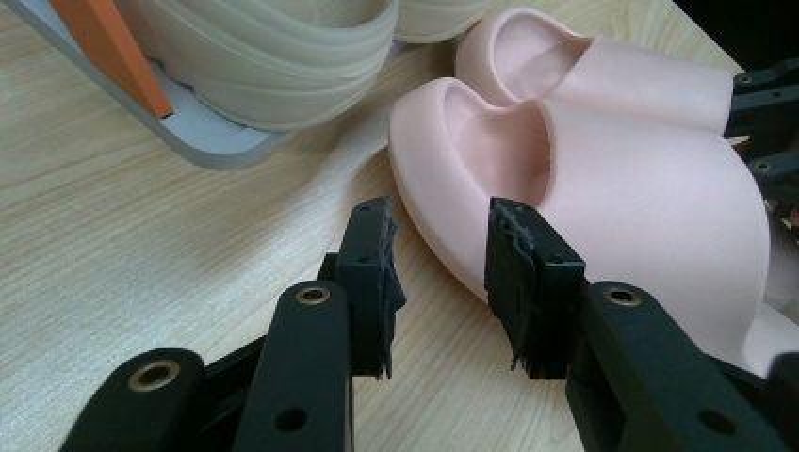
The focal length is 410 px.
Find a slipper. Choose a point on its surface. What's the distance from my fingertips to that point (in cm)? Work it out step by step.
Where the fingertips would meet: pixel (436, 249), depth ≈ 11.2 cm
Slipper: pixel (524, 59), depth ≈ 24.2 cm
Ahead = object depth − fingertip depth = 24.2 − 11.2 = 13.0 cm
Right of the fingertips ≈ 6.5 cm
Down from the fingertips ≈ -10.5 cm
Straight-line distance = √(ahead² + right² + down²) = √(13.0² + 6.5² + (-10.5)²) = 17.9 cm
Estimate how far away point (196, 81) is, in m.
0.160
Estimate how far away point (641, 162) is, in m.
0.154
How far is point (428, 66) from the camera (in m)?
0.248
